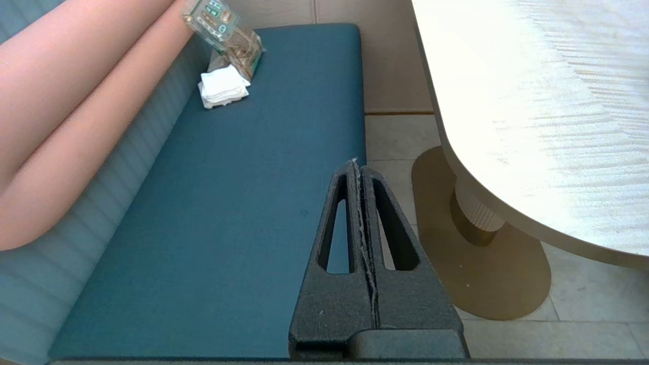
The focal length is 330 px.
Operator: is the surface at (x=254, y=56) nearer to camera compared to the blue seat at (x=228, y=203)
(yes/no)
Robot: no
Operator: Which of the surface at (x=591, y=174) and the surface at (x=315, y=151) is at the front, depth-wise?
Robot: The nearer one is the surface at (x=591, y=174).
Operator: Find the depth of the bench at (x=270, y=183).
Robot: About 74.7 centimeters.
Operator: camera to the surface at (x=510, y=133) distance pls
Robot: 36.3 centimeters from the camera.
